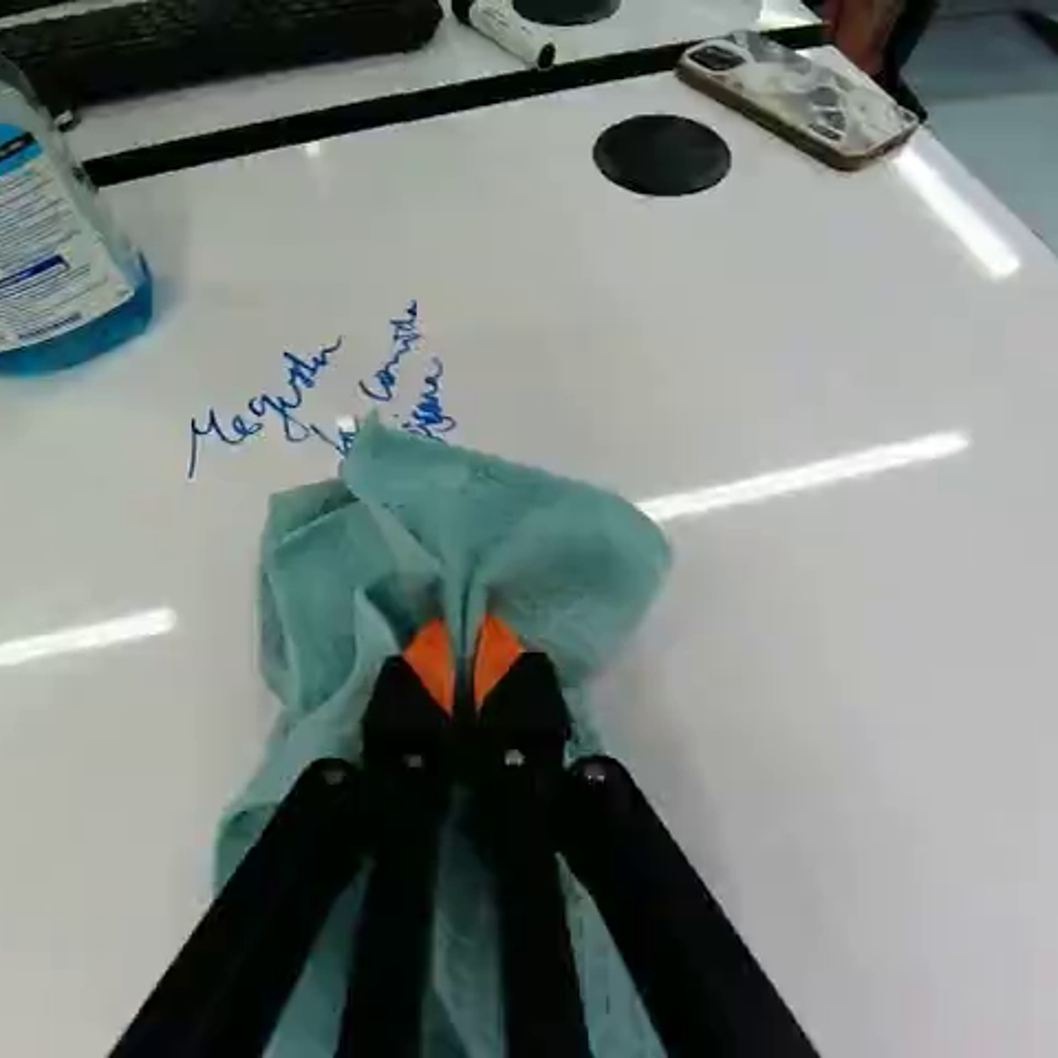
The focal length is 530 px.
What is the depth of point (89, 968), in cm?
18.1
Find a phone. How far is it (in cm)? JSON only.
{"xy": [801, 100], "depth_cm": 35.4}
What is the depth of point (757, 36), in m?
0.39
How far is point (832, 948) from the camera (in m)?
0.17
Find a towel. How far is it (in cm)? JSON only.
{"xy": [505, 530], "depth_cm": 17.6}
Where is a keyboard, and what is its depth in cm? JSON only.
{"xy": [217, 47], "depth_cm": 39.1}
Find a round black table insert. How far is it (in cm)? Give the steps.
Pixel: (664, 157)
Edge pixels: (594, 155), (730, 155)
Apparent span = 730 - 594 = 136 px
Physical span ≈ 9.1 cm
Depth = focal length · physical span / apparent span = 530 · 9.1 / 136 = 35.5 cm
